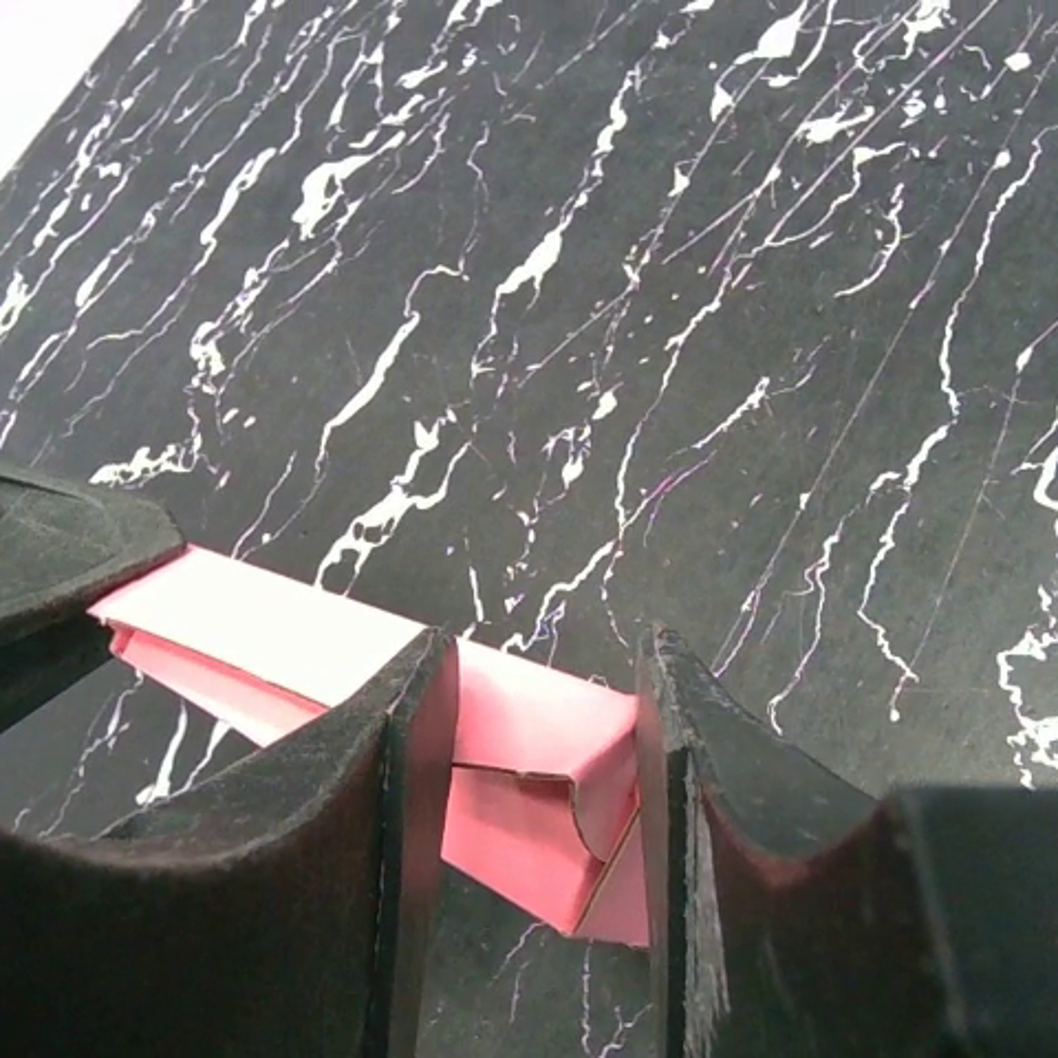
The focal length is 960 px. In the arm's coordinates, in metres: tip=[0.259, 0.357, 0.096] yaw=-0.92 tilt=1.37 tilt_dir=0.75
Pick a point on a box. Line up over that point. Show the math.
Box: pixel (541, 761)
Going straight down, the gripper lands at: (566, 666)
Error right in the image ≈ -0.001 m
Error up in the image ≈ -0.017 m
Image right, in the arm's axes = (cos(yaw), sin(yaw)) = (cos(-0.92), sin(-0.92)) = (0.606, -0.796)
Image up, in the arm's axes = (-sin(yaw), cos(yaw)) = (0.796, 0.606)
Move = error right * image right + error up * image up = -0.001 * (0.606, -0.796) + (-0.017) * (0.796, 0.606) = (-0.014, -0.010) m
Target = tip + move = (0.259, 0.357) + (-0.014, -0.010) = (0.245, 0.347) m
Distance to move = sqrt((-0.014)^2 + (-0.010)^2) = 0.017 m
Lined up before moving (within 0.02 m)? 0.017 < 0.02, so yes
